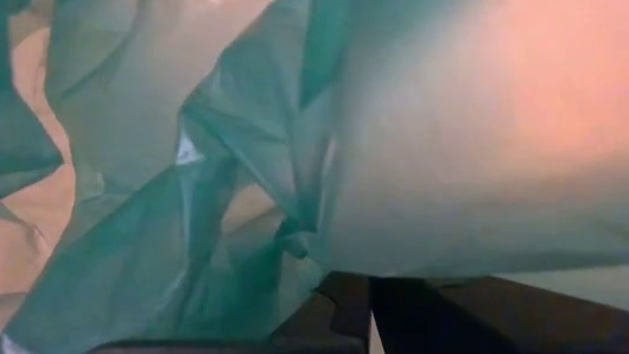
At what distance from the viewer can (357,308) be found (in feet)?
0.23

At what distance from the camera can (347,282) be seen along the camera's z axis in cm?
8.0

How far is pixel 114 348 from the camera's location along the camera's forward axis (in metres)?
0.04

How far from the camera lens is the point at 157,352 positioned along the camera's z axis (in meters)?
0.04

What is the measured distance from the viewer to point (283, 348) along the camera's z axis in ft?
0.12
